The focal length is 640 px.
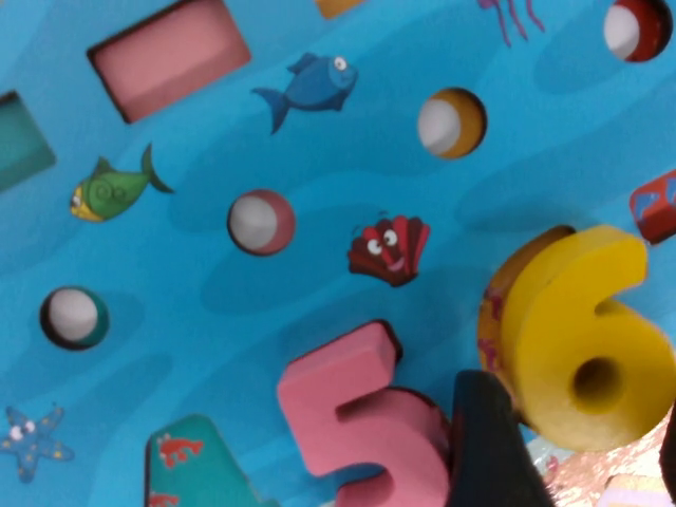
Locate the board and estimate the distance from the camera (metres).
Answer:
(318,180), 0.118 metres

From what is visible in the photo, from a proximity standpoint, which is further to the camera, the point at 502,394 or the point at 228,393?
the point at 228,393

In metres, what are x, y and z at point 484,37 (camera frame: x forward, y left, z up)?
(0.115, -0.025, 0.040)

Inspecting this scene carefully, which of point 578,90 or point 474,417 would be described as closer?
point 474,417

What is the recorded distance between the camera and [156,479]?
0.127 m

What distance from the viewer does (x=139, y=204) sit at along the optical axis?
117 mm

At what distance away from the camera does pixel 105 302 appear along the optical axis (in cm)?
12.0

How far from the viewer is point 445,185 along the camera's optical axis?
0.119 metres

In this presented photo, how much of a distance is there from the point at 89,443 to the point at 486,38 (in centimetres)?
10.6

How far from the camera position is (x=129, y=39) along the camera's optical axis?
114 mm

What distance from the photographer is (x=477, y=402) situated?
9.9cm

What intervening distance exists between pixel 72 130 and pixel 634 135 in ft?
0.334

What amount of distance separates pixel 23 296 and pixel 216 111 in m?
0.049

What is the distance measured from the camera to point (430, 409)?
12.4 centimetres

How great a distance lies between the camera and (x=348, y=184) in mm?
118

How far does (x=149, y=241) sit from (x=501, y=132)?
0.067 meters

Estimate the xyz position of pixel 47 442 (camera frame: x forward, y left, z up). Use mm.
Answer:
(124, 56, -35)
